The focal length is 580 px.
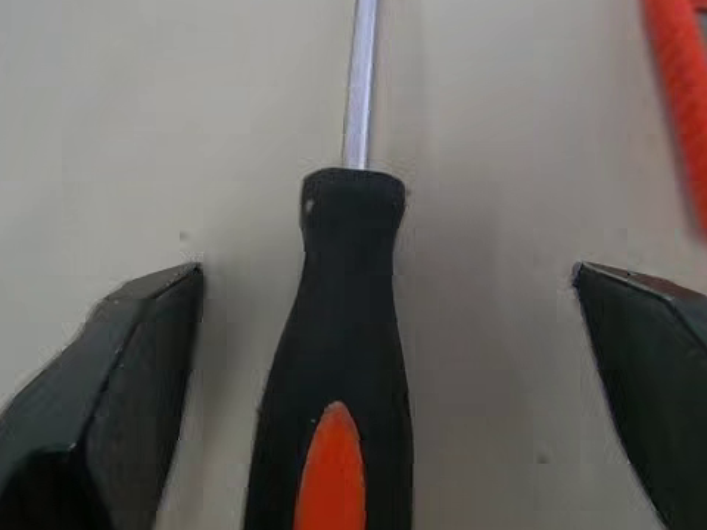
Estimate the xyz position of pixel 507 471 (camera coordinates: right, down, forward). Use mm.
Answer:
(25, 33, 94)

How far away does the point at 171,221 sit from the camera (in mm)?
111

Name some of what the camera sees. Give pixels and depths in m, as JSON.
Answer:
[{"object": "black-and-orange screwdriver", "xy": [332, 384], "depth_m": 0.083}]

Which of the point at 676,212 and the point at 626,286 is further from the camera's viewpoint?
the point at 676,212

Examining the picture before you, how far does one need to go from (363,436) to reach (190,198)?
0.193 ft

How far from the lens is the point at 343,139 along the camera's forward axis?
4.66 inches

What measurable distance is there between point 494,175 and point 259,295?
0.171ft

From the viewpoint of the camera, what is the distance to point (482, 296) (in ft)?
0.351

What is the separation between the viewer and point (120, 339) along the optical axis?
6.8 cm

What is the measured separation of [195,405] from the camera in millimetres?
98

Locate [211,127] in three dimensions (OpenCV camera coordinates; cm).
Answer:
(-2.9, -2.8, 11.8)

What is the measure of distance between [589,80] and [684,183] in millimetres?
30

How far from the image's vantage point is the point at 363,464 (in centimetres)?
7.9

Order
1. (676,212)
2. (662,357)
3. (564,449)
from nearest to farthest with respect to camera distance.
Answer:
(662,357) < (564,449) < (676,212)

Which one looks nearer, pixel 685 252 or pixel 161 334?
pixel 161 334

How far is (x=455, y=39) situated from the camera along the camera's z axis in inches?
5.12

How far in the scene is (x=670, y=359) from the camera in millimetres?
73
